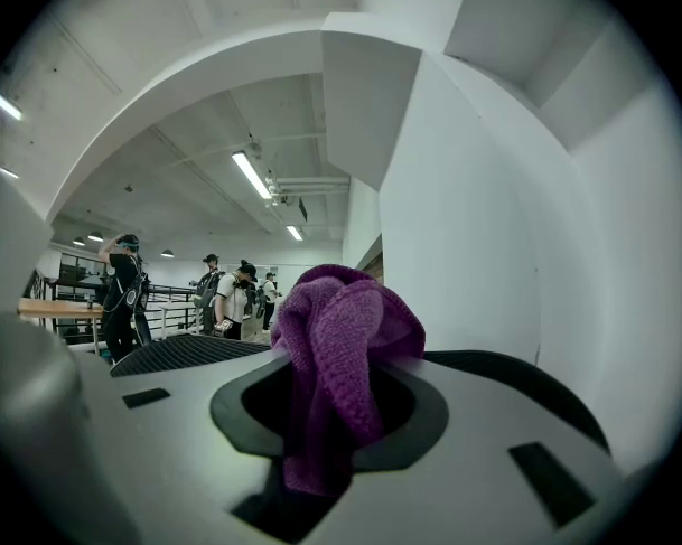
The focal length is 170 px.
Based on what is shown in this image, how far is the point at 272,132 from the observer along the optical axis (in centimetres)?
178.4

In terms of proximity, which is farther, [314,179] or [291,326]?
[314,179]

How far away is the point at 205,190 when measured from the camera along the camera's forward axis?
2868mm

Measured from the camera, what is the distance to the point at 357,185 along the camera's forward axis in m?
1.544

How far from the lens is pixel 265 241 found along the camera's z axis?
457.5cm

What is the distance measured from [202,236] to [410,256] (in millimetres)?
5855

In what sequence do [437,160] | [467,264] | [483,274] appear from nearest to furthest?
[483,274]
[467,264]
[437,160]

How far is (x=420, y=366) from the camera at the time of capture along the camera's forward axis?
0.077 m

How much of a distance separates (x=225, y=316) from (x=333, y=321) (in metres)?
1.901

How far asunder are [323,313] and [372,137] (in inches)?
17.61

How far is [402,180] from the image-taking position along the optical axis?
0.323 m

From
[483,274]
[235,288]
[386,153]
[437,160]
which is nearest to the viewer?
[483,274]

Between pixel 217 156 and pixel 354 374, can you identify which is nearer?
pixel 354 374

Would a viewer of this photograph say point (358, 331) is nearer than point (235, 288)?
Yes

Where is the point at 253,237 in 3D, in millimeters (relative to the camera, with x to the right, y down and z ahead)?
(-2492, -983, 4434)

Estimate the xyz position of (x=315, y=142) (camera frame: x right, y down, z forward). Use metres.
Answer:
(-0.344, -1.780, 1.948)

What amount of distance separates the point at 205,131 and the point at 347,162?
274.3cm

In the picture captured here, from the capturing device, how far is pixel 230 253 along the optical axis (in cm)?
431.0

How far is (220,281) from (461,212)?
1.973 metres

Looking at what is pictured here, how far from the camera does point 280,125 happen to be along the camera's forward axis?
5.551 ft

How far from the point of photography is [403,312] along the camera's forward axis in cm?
10.0

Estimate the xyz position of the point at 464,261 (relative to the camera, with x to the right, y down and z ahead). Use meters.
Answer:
(0.139, -0.012, 0.168)

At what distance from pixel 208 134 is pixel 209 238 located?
3.403 metres
